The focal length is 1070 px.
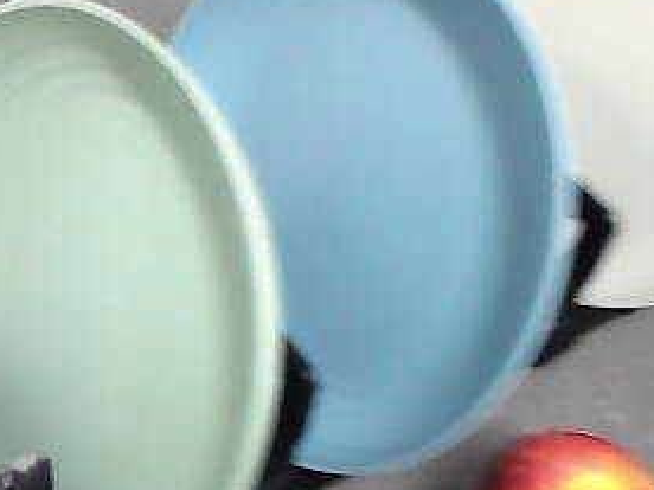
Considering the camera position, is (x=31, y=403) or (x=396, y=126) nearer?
(x=31, y=403)

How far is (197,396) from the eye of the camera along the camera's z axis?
1.071 ft

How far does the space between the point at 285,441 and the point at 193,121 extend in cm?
13.3

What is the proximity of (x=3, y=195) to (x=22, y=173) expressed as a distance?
0.040 feet

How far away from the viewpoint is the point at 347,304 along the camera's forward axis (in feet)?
1.36

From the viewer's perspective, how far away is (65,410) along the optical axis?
0.37m

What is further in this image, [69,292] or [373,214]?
[373,214]

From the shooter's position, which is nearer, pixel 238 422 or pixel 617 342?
pixel 238 422

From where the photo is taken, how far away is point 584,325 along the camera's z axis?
48.9 cm

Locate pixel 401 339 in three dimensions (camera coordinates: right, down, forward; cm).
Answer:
(2.7, 3.5, 39.4)

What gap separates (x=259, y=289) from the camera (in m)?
0.30

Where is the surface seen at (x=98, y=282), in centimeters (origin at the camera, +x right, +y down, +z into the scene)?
(-7.5, 1.3, 36.4)

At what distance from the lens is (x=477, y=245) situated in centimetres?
36.9

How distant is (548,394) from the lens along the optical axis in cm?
47.5

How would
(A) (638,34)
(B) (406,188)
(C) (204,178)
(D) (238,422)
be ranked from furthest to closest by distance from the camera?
(A) (638,34) → (B) (406,188) → (C) (204,178) → (D) (238,422)

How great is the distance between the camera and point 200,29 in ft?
1.45

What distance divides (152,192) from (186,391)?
0.215ft

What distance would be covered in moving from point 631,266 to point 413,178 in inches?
5.20

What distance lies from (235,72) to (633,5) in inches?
7.44

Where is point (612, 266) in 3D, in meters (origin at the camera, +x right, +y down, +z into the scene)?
(0.128, 0.010, 0.475)

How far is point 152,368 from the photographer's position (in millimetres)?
344

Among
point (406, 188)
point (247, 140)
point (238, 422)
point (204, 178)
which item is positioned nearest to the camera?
point (238, 422)

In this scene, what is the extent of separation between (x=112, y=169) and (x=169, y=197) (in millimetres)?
29
